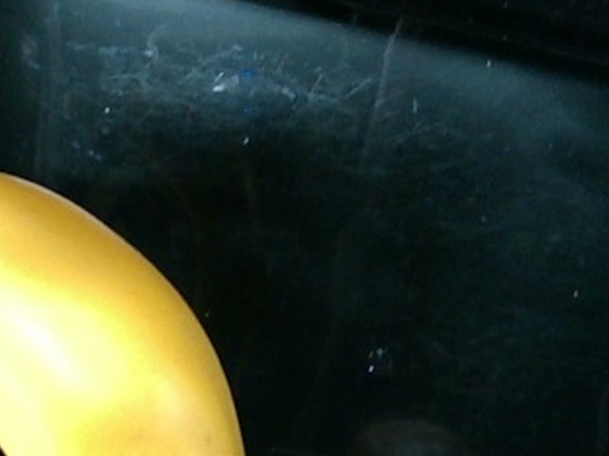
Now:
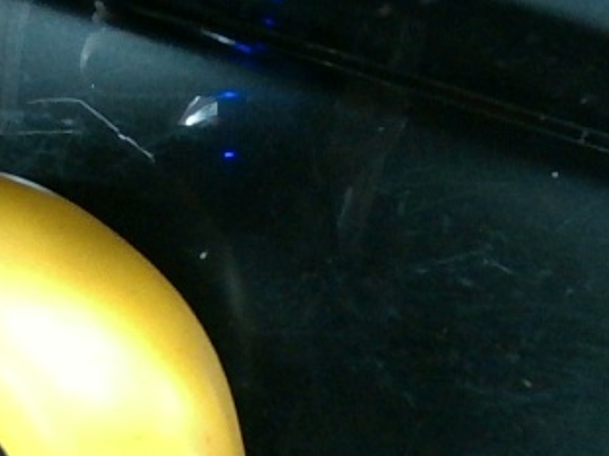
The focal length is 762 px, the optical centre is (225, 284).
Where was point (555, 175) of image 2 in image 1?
[498, 67]
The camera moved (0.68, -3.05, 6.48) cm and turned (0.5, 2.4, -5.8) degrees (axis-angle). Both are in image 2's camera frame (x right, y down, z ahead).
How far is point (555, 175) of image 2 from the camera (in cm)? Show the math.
In image 1: (498, 67)
Lens distortion: small
Corrected for the turn = (498, 67) rotated by (-0.5, -2.4, 5.8) degrees = (482, 104)
Shift in x = 482 - 555 = -73 px
Pixels from centre = 482 - 225 = 257 px
Depth = (focal length * move right - pixels from centre * move ahead) / shift = (762 * 0.68 - 257 * 6.48) / (-73) = (518.16 - 1665.36) / (-73) = -1147.2 / (-73) = 15.7 cm
